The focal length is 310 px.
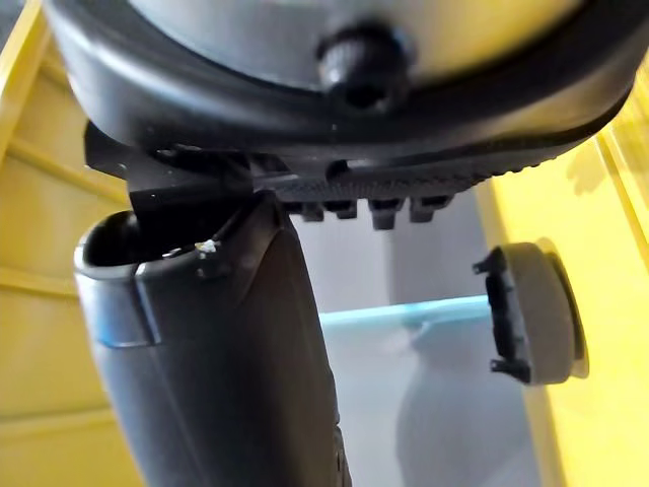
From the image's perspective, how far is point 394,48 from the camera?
50mm

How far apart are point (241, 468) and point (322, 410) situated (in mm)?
24

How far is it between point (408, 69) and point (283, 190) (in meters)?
0.045

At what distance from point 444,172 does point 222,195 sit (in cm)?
5.2

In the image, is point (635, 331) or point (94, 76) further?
point (635, 331)

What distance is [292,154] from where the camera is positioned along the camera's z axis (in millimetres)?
65

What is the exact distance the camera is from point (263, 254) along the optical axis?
2.59 inches

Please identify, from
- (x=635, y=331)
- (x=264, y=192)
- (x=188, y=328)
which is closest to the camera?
(x=188, y=328)

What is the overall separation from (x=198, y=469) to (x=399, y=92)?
8.4 centimetres

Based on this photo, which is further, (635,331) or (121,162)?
(635,331)

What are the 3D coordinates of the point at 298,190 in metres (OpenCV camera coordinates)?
(-0.009, -0.016, 0.086)

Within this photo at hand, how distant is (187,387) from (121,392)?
0.042 feet

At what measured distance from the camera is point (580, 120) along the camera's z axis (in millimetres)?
65

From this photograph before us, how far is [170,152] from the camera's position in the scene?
2.62 inches

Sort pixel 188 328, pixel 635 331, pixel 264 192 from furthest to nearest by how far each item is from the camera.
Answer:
pixel 635 331, pixel 264 192, pixel 188 328

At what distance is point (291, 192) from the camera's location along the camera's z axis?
87 mm

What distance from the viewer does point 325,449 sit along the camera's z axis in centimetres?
8.6

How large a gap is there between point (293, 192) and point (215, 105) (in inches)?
1.37

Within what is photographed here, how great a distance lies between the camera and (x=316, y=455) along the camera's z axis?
3.25 inches

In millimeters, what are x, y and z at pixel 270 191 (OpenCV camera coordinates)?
(-15, -14, 77)

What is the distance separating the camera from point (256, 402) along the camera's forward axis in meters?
0.063

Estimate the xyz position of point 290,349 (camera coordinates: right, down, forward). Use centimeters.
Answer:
(-0.9, 2.3, 7.0)
